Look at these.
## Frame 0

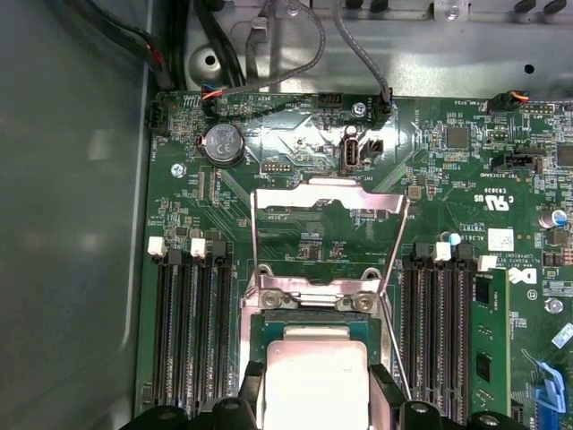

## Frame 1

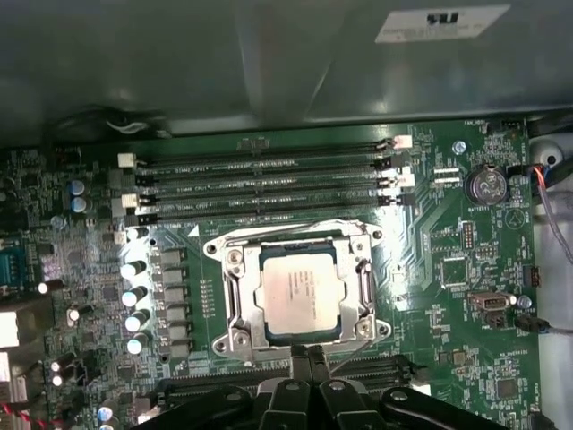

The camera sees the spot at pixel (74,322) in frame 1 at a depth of 183 mm.
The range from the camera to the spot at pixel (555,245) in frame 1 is 223 mm.
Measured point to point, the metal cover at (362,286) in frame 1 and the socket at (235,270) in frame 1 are 71 mm apart.
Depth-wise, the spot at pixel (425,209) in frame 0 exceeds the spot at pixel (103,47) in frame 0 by 38 mm.
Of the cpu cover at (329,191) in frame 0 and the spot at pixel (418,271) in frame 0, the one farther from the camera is the spot at pixel (418,271) in frame 0.
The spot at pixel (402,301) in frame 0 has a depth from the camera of 178 mm.
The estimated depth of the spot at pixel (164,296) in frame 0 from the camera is 179 mm.
